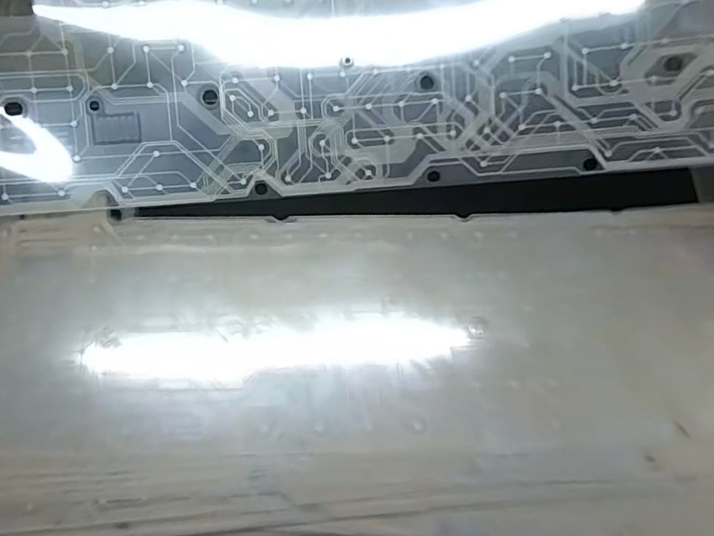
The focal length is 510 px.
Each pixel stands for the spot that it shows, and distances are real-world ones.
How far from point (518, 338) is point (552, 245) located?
0.190 feet

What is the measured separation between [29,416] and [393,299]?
190 mm

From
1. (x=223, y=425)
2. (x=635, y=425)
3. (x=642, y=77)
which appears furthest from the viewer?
(x=642, y=77)

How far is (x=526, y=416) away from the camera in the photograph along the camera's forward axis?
0.269 metres

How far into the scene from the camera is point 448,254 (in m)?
0.291

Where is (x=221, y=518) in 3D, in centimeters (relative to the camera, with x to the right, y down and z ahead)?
(-6.5, 11.7, 23.7)

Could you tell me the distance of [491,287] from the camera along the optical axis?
289 millimetres

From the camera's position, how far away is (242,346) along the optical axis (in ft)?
0.834

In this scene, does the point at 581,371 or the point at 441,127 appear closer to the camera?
the point at 581,371

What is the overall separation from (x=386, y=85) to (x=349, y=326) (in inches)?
5.55

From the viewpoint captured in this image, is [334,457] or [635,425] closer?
[334,457]

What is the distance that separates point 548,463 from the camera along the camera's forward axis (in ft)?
0.871

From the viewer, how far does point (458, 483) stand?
25.7 cm

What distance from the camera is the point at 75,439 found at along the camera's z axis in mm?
230

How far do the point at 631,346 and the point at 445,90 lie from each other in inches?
6.60

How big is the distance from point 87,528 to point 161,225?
0.152 metres

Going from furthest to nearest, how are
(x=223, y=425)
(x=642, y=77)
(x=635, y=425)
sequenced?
1. (x=642, y=77)
2. (x=635, y=425)
3. (x=223, y=425)

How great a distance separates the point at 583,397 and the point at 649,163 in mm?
136

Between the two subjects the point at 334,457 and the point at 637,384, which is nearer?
the point at 334,457

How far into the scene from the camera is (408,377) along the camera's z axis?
0.867ft

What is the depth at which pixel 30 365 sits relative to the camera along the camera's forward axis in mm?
235

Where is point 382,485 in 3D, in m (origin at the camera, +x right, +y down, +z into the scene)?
(0.010, 0.102, 0.249)

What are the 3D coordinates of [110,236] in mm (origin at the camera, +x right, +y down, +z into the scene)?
(-135, -17, 262)
